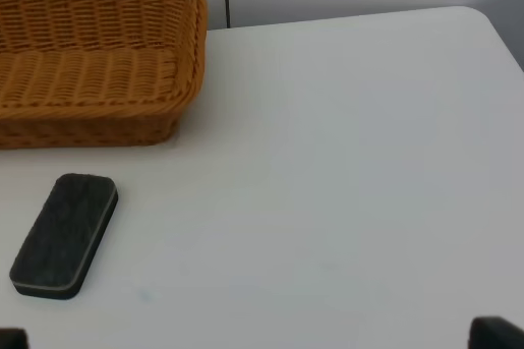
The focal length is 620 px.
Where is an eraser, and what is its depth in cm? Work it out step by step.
Position in the image: (64, 234)
Endpoints: (35, 222), (96, 249)
Apparent size = √((96 − 35)² + (249 − 222)²) = 67 px
Actual size ≈ 5.3 cm
Distance from the camera = focal length × actual size / apparent size = 620 × 5.3 / 67 = 49.0 cm
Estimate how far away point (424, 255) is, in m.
0.461
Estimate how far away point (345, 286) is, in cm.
44.6
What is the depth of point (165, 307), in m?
0.440
